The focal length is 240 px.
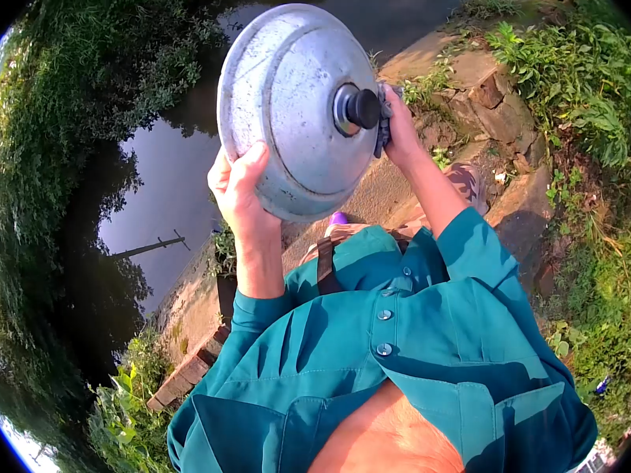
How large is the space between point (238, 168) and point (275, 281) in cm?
15.3

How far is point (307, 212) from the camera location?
270 millimetres

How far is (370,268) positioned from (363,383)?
0.186 metres

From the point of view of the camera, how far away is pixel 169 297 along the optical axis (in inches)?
65.47

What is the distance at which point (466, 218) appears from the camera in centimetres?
26.8

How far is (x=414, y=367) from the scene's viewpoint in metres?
0.161

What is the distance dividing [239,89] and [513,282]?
1.132 feet

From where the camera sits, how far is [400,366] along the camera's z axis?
163 mm

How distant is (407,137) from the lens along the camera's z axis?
0.297m

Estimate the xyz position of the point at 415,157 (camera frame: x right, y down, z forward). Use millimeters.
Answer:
(136, -108, 298)

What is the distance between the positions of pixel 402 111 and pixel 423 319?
26.9 centimetres

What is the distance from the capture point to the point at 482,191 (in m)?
0.527

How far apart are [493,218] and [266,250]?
3.182 feet

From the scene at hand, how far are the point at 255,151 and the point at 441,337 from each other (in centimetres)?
22.3

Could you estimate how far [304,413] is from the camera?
0.409 ft

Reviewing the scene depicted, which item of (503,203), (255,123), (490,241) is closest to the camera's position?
(255,123)

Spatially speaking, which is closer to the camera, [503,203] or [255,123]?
[255,123]

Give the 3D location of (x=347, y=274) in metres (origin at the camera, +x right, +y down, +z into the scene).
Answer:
(0.044, 0.052, 0.333)

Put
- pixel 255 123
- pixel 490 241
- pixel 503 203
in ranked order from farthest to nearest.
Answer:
1. pixel 503 203
2. pixel 490 241
3. pixel 255 123

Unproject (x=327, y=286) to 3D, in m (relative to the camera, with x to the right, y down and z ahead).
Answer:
(0.017, 0.070, 0.338)

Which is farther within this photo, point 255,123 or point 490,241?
point 490,241

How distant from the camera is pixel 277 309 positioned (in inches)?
11.82
